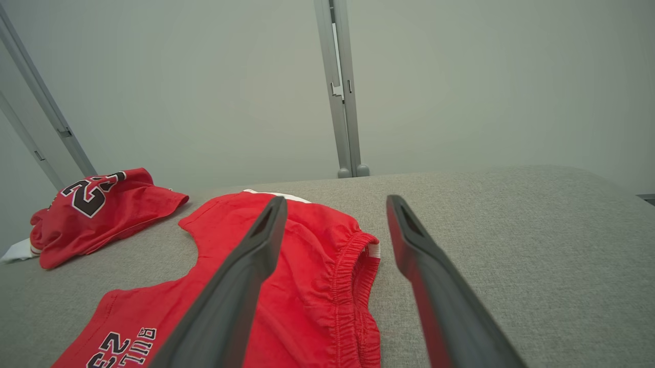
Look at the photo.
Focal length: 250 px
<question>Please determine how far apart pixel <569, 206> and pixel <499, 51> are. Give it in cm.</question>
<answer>39.7 cm</answer>
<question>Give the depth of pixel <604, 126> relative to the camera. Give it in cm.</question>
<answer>56.5 cm</answer>
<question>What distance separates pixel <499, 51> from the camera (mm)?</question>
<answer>533 mm</answer>
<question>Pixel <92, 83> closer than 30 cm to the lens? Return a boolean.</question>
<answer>false</answer>
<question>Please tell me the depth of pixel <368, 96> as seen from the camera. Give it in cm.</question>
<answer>63.7 cm</answer>
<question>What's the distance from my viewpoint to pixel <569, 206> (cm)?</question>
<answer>29.9 cm</answer>
